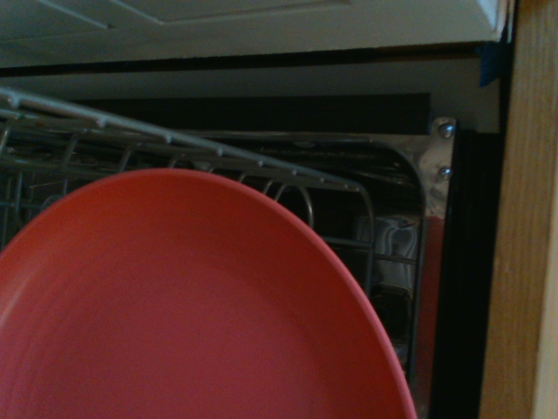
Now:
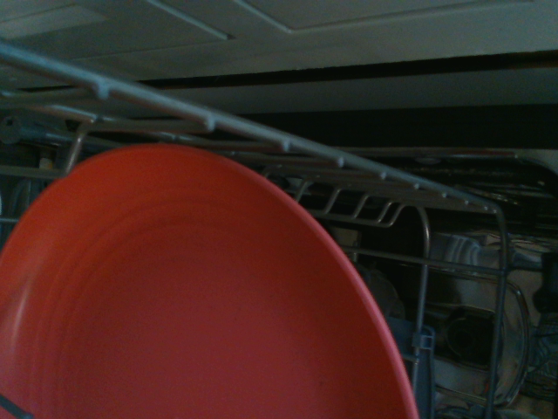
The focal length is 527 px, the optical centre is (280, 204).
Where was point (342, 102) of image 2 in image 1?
[229, 89]
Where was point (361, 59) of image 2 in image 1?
[235, 51]
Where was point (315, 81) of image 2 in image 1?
[203, 69]
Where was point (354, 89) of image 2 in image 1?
[238, 78]
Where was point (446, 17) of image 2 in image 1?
[289, 16]
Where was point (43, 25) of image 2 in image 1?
out of view
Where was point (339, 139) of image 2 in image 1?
[228, 124]
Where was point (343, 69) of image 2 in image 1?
[225, 59]
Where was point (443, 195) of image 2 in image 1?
[296, 174]
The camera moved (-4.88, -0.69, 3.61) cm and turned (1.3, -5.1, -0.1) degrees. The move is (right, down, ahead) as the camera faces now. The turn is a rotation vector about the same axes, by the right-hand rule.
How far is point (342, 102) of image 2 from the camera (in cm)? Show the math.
Same point in image 1: (229, 89)
Lens distortion: small
Corrected for the turn = (229, 89) rotated by (-1.3, 5.1, 0.1) degrees = (276, 102)
Parallax in x = 276 - 342 = -66 px
Pixels from centre = 276 - 280 = -4 px
Depth = (focal length * move right - pixels from centre * move ahead) / parallax = (527 * (-4.88) - (-4) * 3.61) / (-66) = (-2571.76 - (-14.44)) / (-66) = -2557.32 / (-66) = 38.7 cm
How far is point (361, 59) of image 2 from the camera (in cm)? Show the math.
Same point in image 1: (235, 51)
Lens distortion: small
Corrected for the turn = (235, 51) rotated by (-1.3, 5.1, 0.1) degrees = (282, 64)
Parallax in x = 282 - 361 = -79 px
Pixels from centre = 282 - 280 = 2 px
Depth = (focal length * move right - pixels from centre * move ahead) / parallax = (527 * (-4.88) - 2 * 3.61) / (-79) = (-2571.76 - 7.22) / (-79) = -2578.98 / (-79) = 32.6 cm
